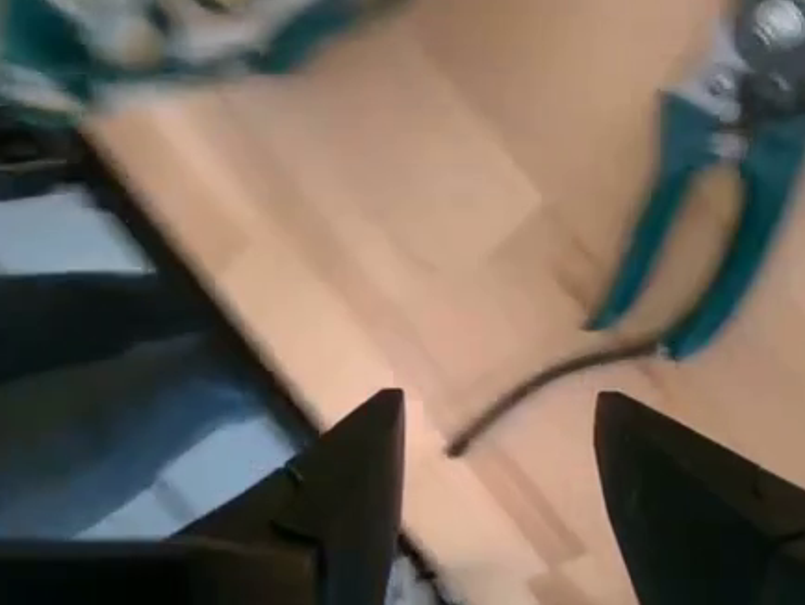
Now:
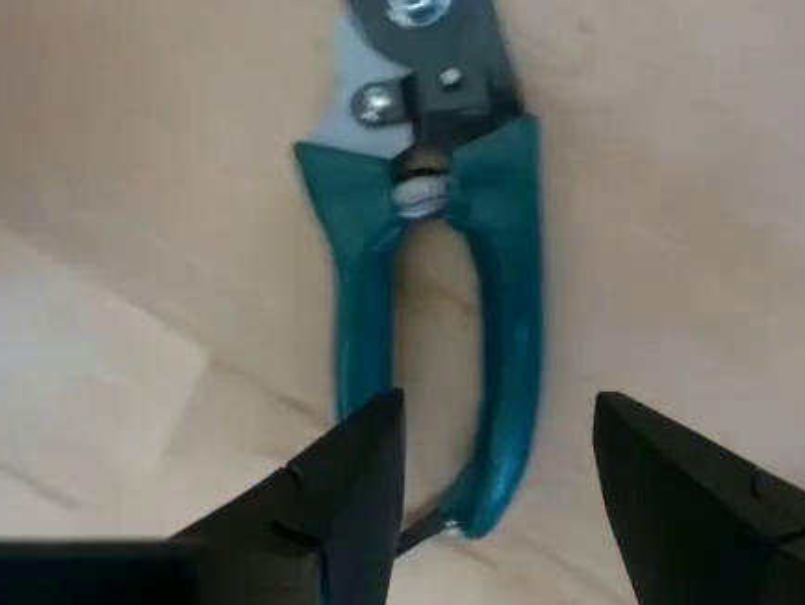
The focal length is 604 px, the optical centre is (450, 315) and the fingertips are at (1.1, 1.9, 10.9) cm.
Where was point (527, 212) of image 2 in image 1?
[788, 174]
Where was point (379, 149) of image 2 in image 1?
[712, 106]
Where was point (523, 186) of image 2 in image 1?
[793, 159]
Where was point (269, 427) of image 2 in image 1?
[563, 258]
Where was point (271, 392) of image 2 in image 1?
[571, 236]
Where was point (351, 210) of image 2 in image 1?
[681, 143]
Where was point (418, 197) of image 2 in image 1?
[725, 142]
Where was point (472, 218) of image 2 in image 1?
[753, 168]
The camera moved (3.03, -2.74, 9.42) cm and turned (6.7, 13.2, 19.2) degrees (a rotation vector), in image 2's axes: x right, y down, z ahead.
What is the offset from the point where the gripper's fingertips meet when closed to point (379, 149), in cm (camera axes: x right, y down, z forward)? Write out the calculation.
Match in image 1: (712, 106)
Lens distortion: small
Without the rotation = (712, 106) rotated by (-6.7, -13.2, -19.2) degrees = (492, 145)
Shift in x = 492 − 379 = 113 px
Pixels from centre = 492 − 450 = 42 px
Depth = (focal length × move right − pixels from centre × move ahead) / shift = (604 × 3.03 − 42 × 9.42) / 113 = (1830.12 − 395.64) / 113 = 1434.48 / 113 = 12.7 cm
Right of the camera = (x − centre x) × depth / focal length = (379 − 450) × 12.7 / 604 = -1.5 cm
Down from the camera = (y − centre y) × depth / focal length = (149 − 315) × 12.7 / 604 = -3.5 cm
Offset = (right, down, depth) − fingertips = (-1.5, -3.5, 12.7) − (1.1, 1.9, 10.9) = (-2.6, -5.4, 1.8) cm
Between the fingers? no
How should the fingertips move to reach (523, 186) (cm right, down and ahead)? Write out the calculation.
Match in image 1: (793, 159)
Lens distortion: small
Without the rotation = (793, 159) rotated by (-6.7, -13.2, -19.2) degrees = (574, 171)
Shift in x = 574 − 523 = 51 px
Pixels from centre = 574 − 450 = 124 px
Depth = (focal length × move right − pixels from centre × move ahead) / shift = (604 × 3.03 − 124 × 9.42) / 51 = (1830.12 − 1168.08) / 51 = 662.04 / 51 = 13.0 cm
Right of the camera = (x − centre x) × depth / focal length = (523 − 450) × 13.0 / 604 = 1.6 cm
Down from the camera = (y − centre y) × depth / focal length = (186 − 315) × 13.0 / 604 = -2.8 cm
Offset = (right, down, depth) − fingertips = (1.6, -2.8, 13.0) − (1.1, 1.9, 10.9) = (0.5, -4.7, 2.1) cm
Between the fingers? no
